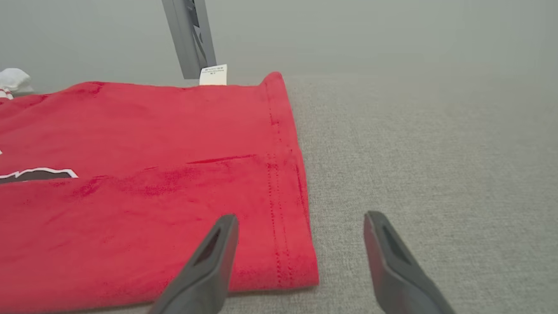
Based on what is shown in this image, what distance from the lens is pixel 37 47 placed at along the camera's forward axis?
0.600 meters

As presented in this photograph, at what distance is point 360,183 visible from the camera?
0.620 feet

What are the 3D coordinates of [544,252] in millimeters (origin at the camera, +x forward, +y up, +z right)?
(144, -47, 134)

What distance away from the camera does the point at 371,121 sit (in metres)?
0.251

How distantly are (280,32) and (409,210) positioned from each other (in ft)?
1.634

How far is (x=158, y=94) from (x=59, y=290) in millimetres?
195

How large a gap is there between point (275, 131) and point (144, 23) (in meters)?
0.474

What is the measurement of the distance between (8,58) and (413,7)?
2.408 ft

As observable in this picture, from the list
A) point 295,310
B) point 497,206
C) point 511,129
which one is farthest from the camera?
point 511,129

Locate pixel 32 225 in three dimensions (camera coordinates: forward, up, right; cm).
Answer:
(16.5, -3.6, -12.9)

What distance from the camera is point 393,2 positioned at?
55.9cm

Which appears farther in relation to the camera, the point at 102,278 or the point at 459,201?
the point at 459,201

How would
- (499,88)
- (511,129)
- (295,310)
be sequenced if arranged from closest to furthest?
1. (295,310)
2. (511,129)
3. (499,88)

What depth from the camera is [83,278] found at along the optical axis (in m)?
0.136

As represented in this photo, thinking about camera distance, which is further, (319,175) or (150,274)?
(319,175)

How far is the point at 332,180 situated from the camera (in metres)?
0.192

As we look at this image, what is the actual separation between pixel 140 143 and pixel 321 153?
0.414 ft

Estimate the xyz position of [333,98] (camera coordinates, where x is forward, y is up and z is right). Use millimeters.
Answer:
(291, 53, 49)

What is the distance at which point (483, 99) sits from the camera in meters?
0.280

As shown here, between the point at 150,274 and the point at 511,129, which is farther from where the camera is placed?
the point at 511,129

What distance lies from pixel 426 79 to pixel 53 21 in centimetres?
61.2

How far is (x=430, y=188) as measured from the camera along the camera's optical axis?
184mm

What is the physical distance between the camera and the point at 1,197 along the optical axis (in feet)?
0.601
